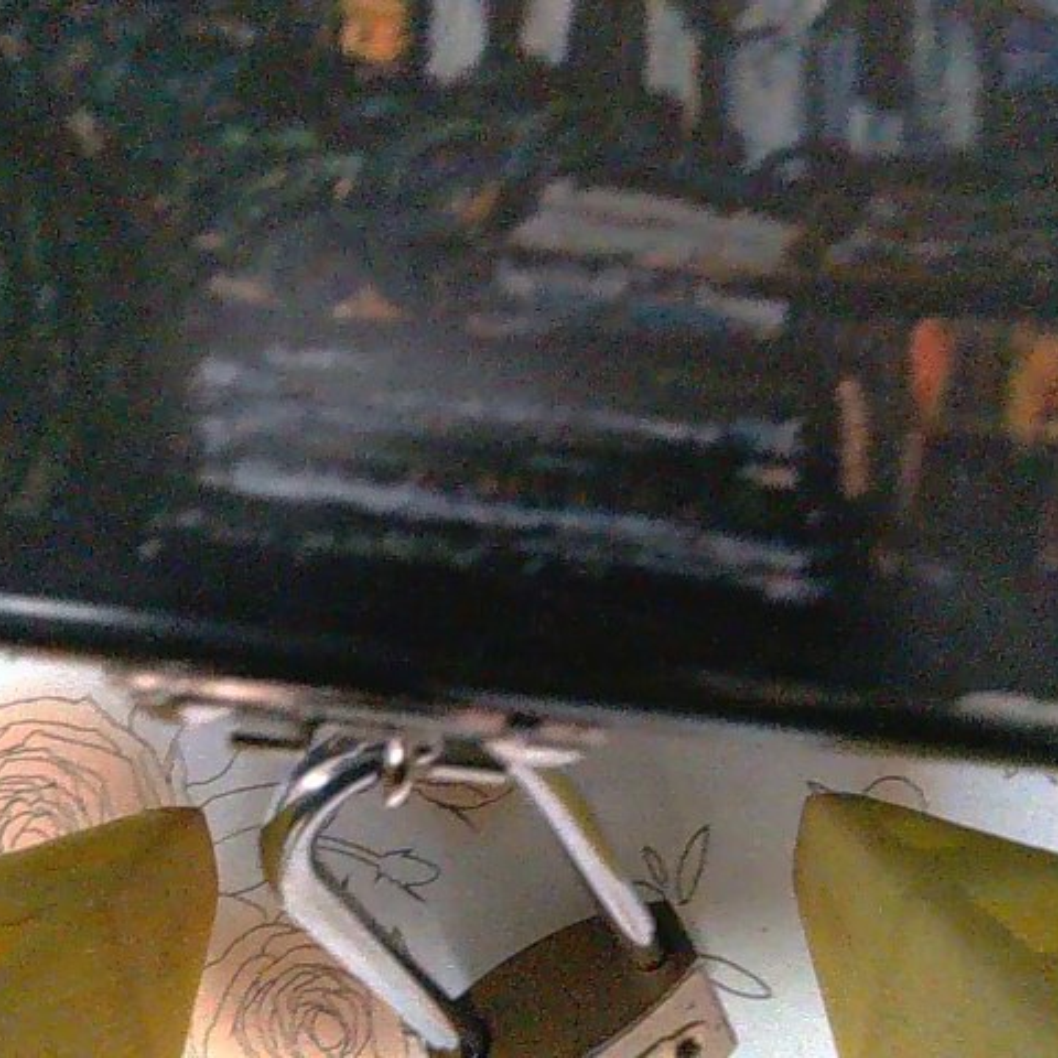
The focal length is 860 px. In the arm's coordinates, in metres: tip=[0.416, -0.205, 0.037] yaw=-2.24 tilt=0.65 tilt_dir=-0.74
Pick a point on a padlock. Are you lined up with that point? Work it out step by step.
Padlock: pixel (616, 986)
Going straight down, the gripper lands at: (496, 819)
Offset right in the picture: about 0.011 m
Offset up in the picture: about -0.013 m
Picture right, in the arm's axes = (cos(yaw), sin(yaw)) = (cos(-2.24), sin(-2.24)) = (-0.620, -0.784)
Picture up, in the arm's axes = (-sin(yaw), cos(yaw)) = (0.784, -0.620)
Move = offset right * picture right + offset up * picture up = 0.011 * (-0.620, -0.784) + (-0.013) * (0.784, -0.620) = (-0.017, -0.001) m
Goal = tip + move = (0.416, -0.205) + (-0.017, -0.001) = (0.399, -0.206) m
Distance to move = sqrt((-0.017)^2 + (-0.001)^2) = 0.017 m
Lined up (within 0.02 m)? 0.017 < 0.02, so yes
